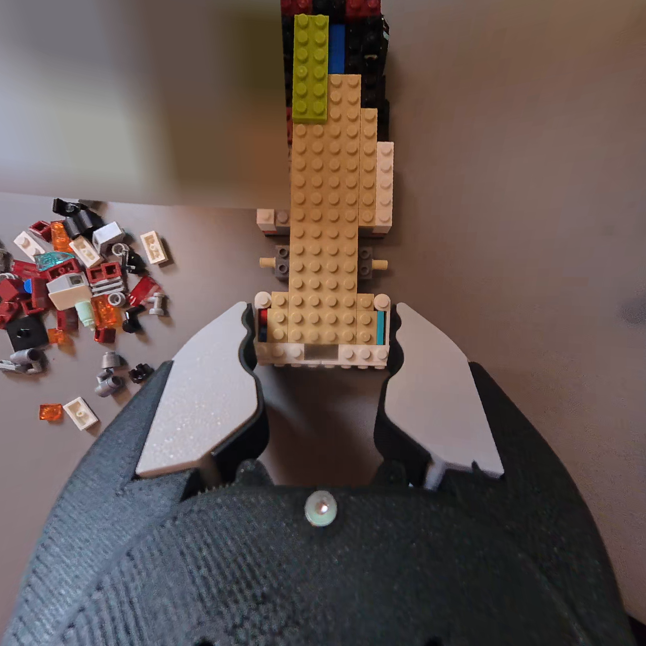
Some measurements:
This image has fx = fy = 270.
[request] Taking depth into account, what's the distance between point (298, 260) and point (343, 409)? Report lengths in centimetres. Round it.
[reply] Just about 8 cm.
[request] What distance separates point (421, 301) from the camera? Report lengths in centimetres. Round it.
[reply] 15 cm or so.
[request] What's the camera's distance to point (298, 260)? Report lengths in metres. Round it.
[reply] That's 0.13 m.
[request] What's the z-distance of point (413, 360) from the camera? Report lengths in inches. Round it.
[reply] Depth: 4 in.
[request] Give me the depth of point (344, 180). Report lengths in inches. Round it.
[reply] Somewhere near 5 in.
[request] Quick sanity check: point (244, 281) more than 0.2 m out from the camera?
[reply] Nope
